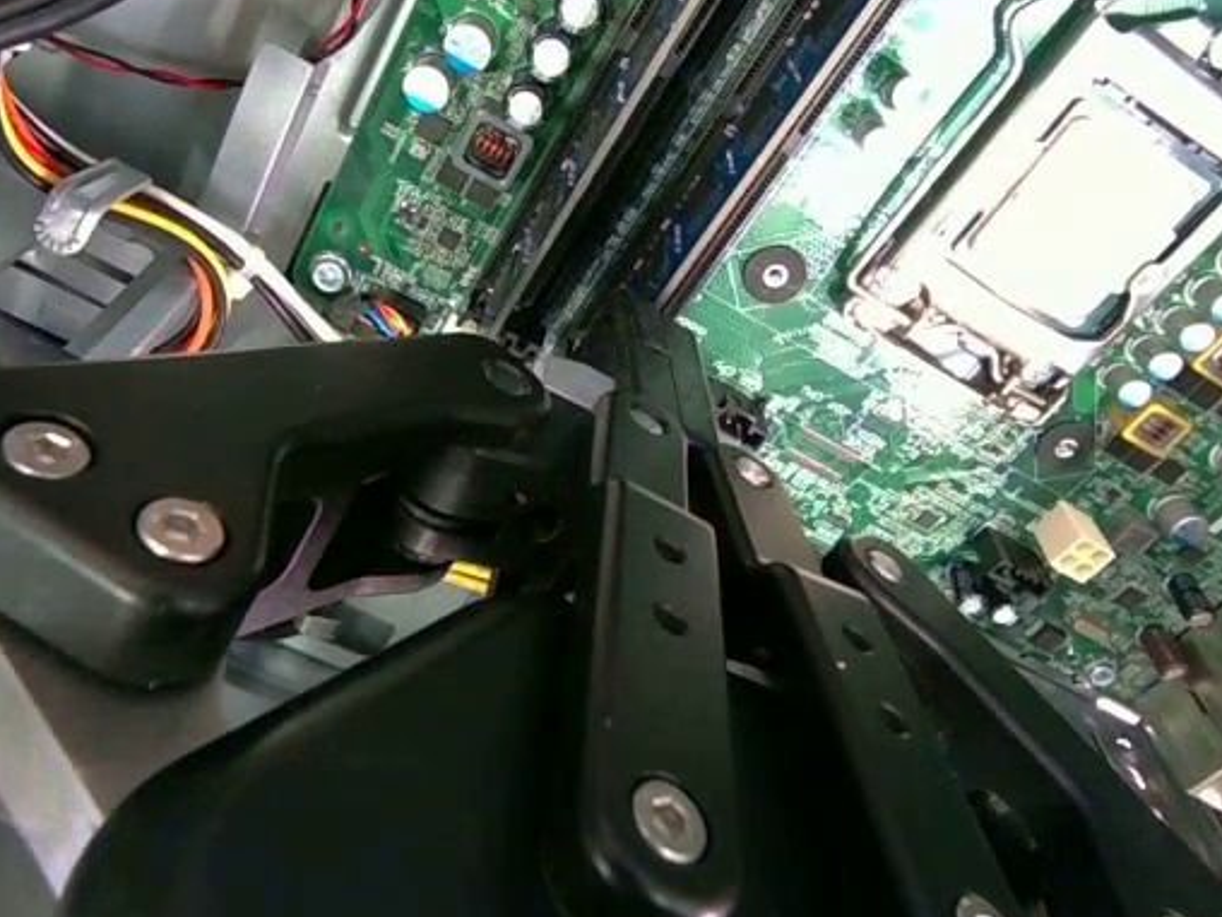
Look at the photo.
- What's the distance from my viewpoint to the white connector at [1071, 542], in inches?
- around 7.9 inches
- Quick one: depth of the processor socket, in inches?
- around 6.4 inches
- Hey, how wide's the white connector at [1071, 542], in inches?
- around 0.6 inches
